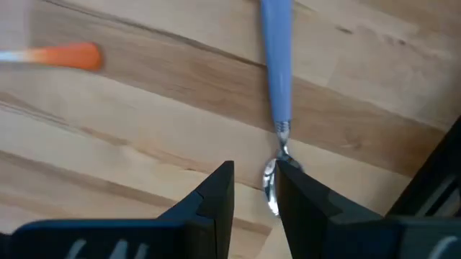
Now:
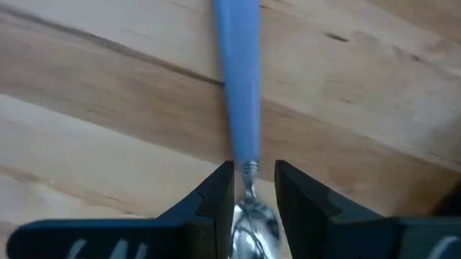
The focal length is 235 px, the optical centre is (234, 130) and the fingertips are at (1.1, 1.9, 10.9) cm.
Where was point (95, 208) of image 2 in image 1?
[165, 165]
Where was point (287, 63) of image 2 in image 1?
[309, 50]
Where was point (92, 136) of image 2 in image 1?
[169, 108]
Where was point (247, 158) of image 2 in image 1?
[281, 120]
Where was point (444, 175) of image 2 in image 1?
[432, 133]
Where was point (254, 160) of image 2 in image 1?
[287, 121]
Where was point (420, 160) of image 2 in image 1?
[411, 120]
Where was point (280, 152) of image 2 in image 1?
[306, 117]
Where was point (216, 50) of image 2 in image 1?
[261, 42]
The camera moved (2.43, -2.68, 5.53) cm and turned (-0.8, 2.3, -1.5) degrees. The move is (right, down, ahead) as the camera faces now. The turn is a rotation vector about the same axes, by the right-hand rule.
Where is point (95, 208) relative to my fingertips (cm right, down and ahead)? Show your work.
Match in image 1: (165, 165)
Lens distortion: small
Corrected for the turn = (165, 165) rotated by (0.8, -2.3, 1.5) degrees = (154, 160)
Shift in x = 154 − 95 = 59 px
Pixels from centre = 154 − 234 = -80 px
Depth = (focal length × move right − pixels from centre × move ahead) ÷ shift = (235 × 2.43 − (-80) × 5.53) ÷ 59 = (571.05 − (-442.4)) ÷ 59 = 1013.45 ÷ 59 = 17.2 cm
Right of the camera ≈ -10.4 cm
Down from the camera ≈ 5.7 cm
From the fingertips = (right, down, depth) − fingertips = (-10.4, 5.7, 17.2) − (1.1, 1.9, 10.9) = (-11.5, 3.8, 6.3) cm
If I closed now, would that point be between the fingertips? no
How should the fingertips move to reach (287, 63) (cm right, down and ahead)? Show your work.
Match in image 1: (309, 50)
Lens distortion: small, but there's too little parallax to triangulate reliably
Depth by eye ≈ 12.8 cm
Right of the camera = (x − centre x) × depth ÷ focal length = (287 − 234) × 12.8 ÷ 235 = 2.9 cm
Down from the camera = (y − centre y) × depth ÷ focal length = (63 − 130) × 12.8 ÷ 235 = -3.6 cm
From the fingertips = (right, down, depth) − fingertips = (2.9, -3.6, 12.8) − (1.1, 1.9, 10.9) = (1.8, -5.5, 1.9) cm
If I closed now, would that point be between the fingertips? no
